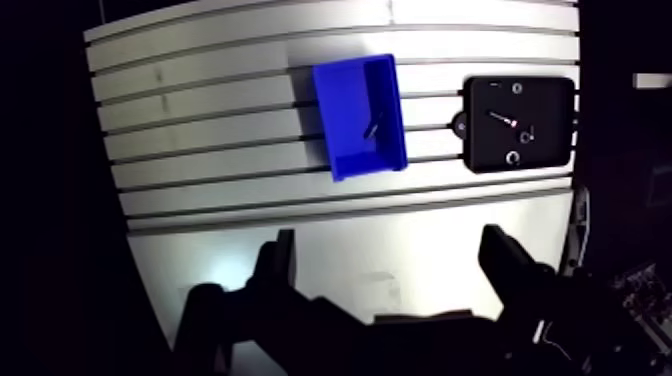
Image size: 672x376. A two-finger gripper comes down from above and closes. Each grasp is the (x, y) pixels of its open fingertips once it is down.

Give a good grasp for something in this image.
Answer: [[330, 44], [343, 82]]

